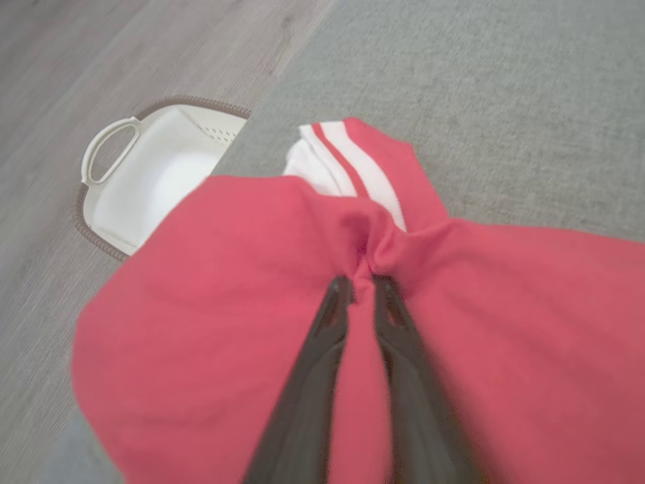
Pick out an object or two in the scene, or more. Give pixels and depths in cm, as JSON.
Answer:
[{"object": "wood floor", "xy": [11, 101], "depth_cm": 88.7}, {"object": "white basket", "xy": [146, 175], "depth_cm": 50.9}]

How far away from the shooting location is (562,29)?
131 mm

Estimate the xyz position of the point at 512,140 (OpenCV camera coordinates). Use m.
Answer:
(0.071, -0.038, 0.116)

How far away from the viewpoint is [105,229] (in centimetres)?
46.6

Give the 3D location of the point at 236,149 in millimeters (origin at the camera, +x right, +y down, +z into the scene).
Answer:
(-41, -45, 167)

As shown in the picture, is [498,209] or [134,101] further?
[134,101]

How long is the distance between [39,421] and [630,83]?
0.79 m

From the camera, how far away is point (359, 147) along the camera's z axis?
0.13m

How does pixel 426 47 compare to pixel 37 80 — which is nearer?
pixel 426 47

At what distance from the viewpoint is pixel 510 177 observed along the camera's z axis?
0.11m

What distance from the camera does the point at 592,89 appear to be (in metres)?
0.12

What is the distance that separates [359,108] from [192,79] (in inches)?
29.19

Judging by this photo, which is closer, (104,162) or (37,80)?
(104,162)

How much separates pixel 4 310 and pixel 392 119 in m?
0.81

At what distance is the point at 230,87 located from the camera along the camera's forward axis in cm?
72.4

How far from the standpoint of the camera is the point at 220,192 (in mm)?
145

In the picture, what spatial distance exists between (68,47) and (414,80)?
3.728 ft

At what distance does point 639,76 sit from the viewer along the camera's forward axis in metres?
0.11
